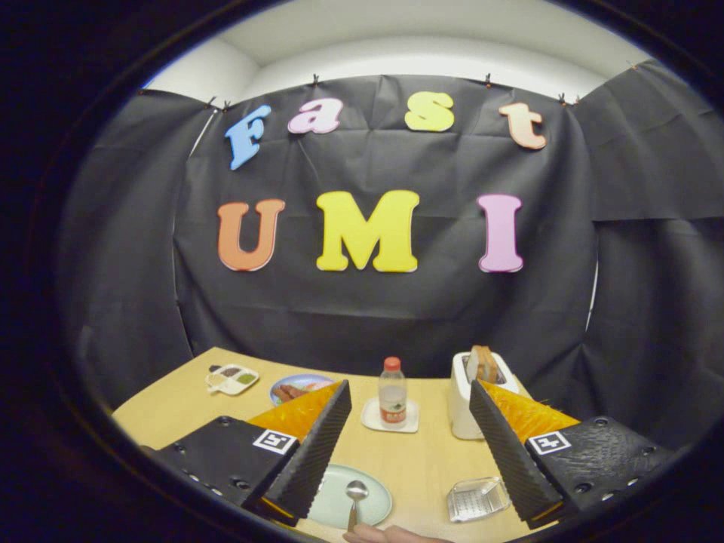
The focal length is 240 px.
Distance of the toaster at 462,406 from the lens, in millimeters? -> ~357 millimeters
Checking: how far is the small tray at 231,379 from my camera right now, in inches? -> ~24.0 inches
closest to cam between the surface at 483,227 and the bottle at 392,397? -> the bottle at 392,397
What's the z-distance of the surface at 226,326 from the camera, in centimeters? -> ~93.7 centimeters
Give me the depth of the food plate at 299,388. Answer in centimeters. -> ~60.2 centimeters
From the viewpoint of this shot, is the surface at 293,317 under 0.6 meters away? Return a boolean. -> false
